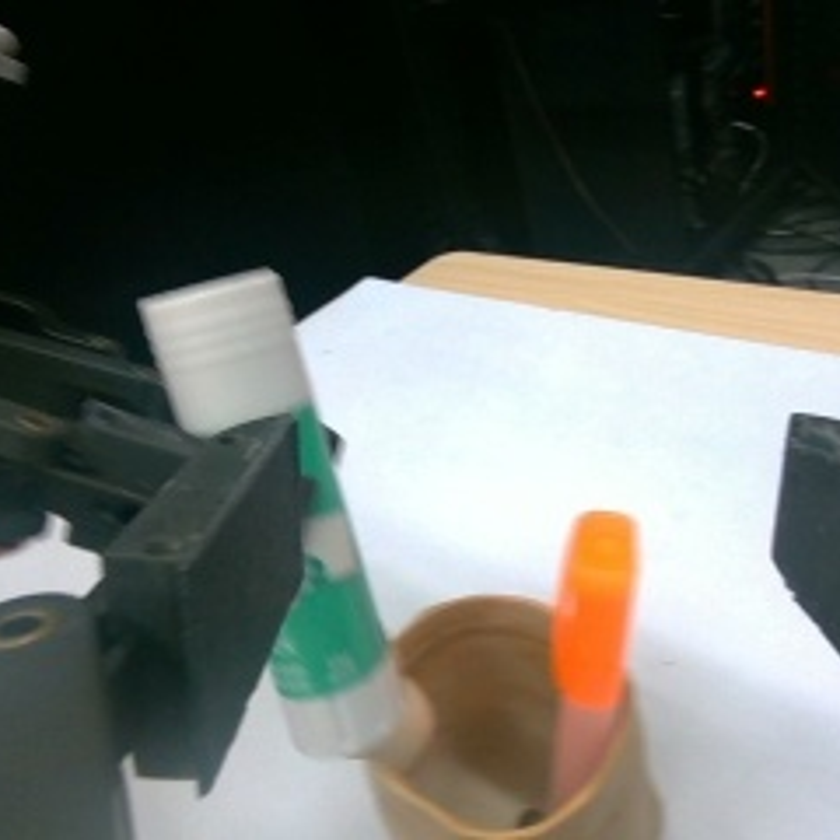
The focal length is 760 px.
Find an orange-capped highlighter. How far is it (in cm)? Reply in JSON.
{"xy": [600, 582], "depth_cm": 15.9}
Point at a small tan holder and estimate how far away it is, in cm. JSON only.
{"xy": [463, 796], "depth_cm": 24.6}
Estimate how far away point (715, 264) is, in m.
1.673
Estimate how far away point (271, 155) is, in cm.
131.0
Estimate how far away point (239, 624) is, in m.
0.081
